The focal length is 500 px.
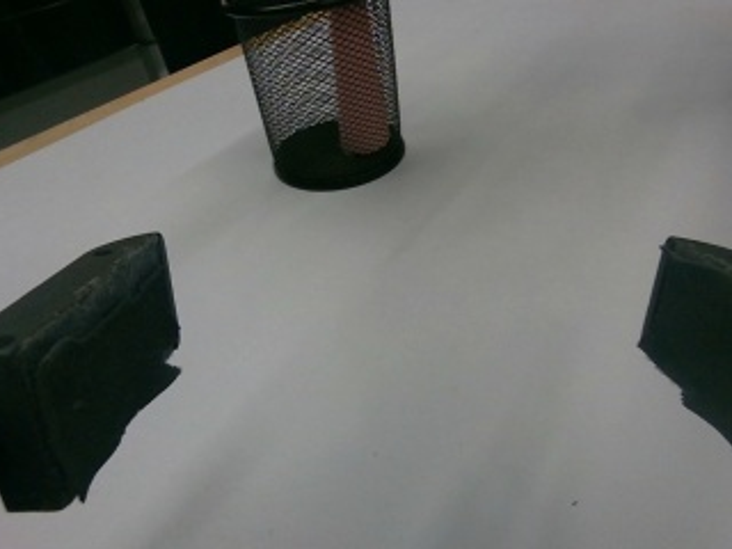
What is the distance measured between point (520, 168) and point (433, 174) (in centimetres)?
4.9

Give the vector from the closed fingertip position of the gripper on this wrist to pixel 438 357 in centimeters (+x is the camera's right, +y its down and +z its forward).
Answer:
(1.5, 2.5, 7.1)

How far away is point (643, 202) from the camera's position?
0.24m

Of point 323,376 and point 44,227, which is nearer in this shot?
point 323,376

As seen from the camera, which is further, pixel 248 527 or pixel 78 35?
pixel 78 35

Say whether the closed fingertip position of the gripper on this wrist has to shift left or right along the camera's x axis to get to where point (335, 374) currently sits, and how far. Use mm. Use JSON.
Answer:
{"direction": "left", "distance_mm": 24}

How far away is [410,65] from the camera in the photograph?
430mm

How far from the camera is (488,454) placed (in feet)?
0.50

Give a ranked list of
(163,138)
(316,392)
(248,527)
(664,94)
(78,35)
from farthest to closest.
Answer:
(78,35) → (163,138) → (664,94) → (316,392) → (248,527)

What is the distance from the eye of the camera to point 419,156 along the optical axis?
0.30 metres

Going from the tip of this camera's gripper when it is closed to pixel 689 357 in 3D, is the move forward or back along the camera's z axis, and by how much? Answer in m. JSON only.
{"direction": "back", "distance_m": 0.033}

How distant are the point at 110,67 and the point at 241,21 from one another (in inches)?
69.45

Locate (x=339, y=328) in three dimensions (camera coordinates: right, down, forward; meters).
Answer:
(-0.011, 0.022, 0.202)

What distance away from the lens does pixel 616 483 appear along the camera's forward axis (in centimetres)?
13.9

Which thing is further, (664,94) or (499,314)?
(664,94)

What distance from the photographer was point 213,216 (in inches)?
11.11

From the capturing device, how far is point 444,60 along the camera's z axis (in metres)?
0.43

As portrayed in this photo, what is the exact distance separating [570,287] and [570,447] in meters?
0.07

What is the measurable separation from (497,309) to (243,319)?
106mm

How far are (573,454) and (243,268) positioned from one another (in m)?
0.16

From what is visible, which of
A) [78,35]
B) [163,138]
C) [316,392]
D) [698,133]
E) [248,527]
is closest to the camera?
[248,527]

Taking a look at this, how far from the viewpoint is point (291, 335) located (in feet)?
0.67

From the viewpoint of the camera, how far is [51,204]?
1.054 ft

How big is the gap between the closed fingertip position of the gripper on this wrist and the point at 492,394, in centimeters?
7.3

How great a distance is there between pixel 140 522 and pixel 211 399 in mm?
45

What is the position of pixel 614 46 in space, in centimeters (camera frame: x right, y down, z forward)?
(20.6, -18.9, 40.5)

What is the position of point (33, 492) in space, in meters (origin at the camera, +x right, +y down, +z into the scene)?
(-0.043, 0.028, 0.064)
